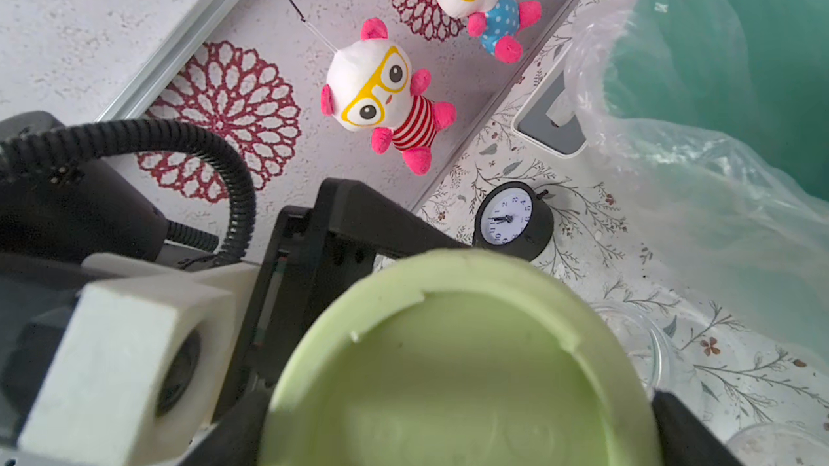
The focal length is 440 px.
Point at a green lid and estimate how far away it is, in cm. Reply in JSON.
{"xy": [460, 442], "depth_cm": 8.4}
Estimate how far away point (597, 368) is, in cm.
7.7
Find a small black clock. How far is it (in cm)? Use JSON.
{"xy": [512, 218], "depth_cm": 51.4}
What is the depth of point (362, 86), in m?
0.559
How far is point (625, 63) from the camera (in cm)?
20.8
